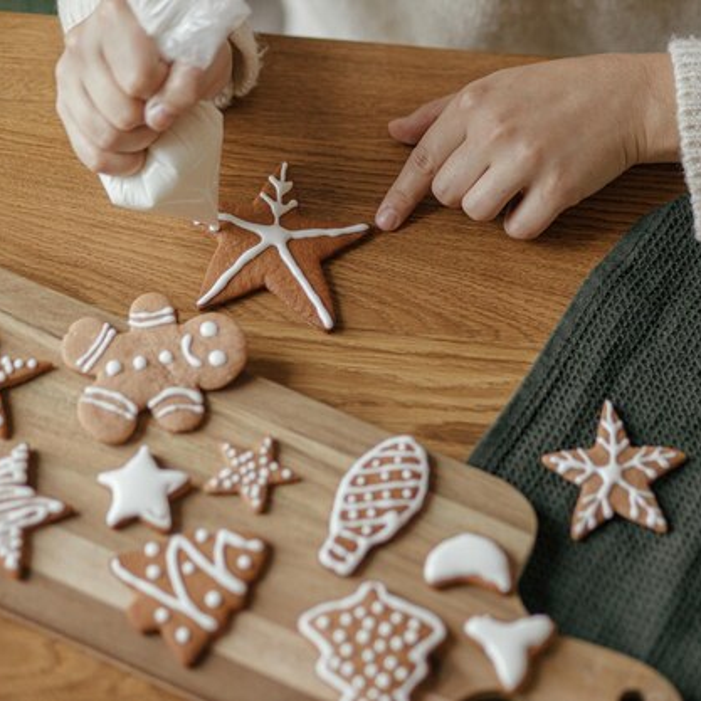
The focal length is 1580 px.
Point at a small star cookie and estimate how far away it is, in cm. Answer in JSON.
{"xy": [614, 478], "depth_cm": 77.5}
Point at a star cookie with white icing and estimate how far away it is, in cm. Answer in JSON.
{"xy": [276, 254], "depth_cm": 84.9}
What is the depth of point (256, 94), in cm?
92.6
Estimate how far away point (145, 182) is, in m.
0.81
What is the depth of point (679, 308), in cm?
83.5
